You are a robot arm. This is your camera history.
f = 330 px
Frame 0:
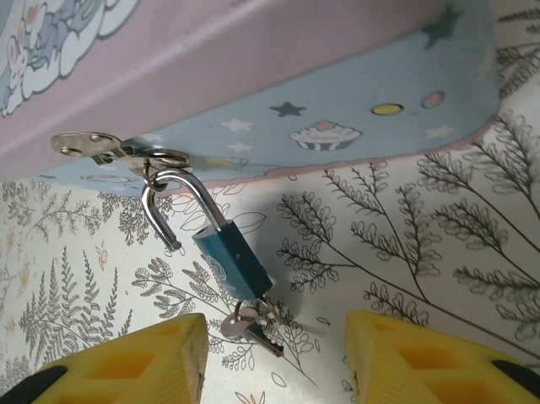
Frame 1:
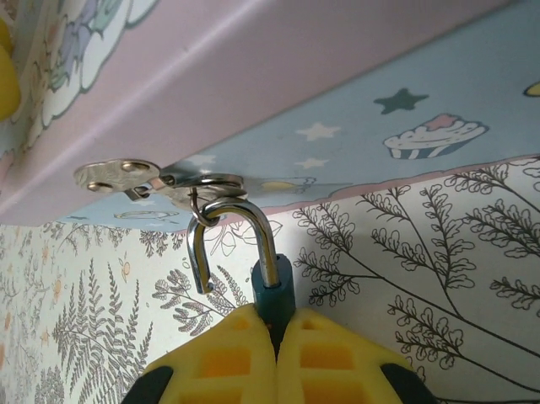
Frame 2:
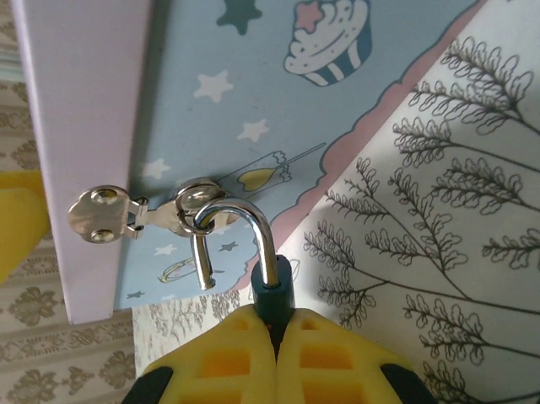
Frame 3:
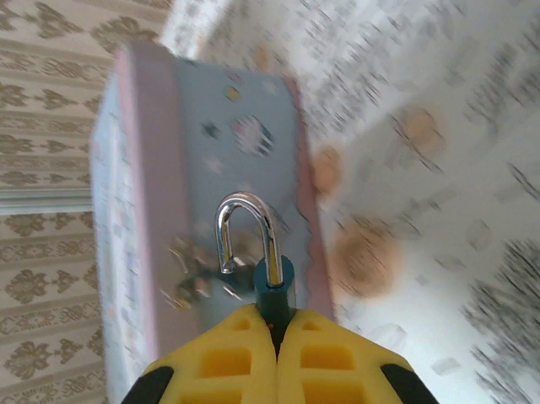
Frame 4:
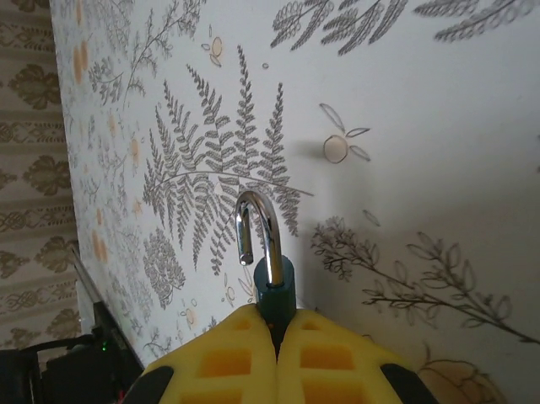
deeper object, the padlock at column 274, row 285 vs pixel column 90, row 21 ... pixel column 90, row 21
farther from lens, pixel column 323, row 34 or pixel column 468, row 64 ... pixel column 323, row 34
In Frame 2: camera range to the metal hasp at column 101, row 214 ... 7.5 cm
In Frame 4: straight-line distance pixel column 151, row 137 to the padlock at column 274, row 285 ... 15.2 cm
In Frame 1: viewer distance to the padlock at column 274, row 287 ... 8.5 cm
